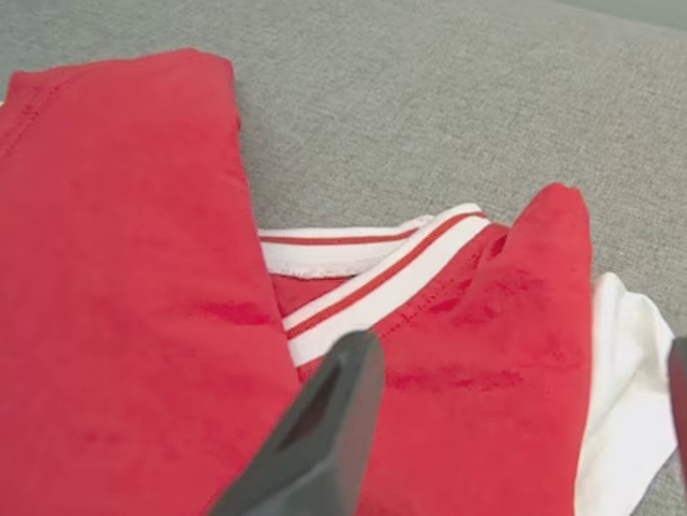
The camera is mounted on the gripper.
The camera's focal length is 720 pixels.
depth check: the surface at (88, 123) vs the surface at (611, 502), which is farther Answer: The surface at (88, 123)
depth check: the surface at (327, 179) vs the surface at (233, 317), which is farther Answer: The surface at (327, 179)
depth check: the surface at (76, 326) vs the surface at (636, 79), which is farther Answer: The surface at (636, 79)
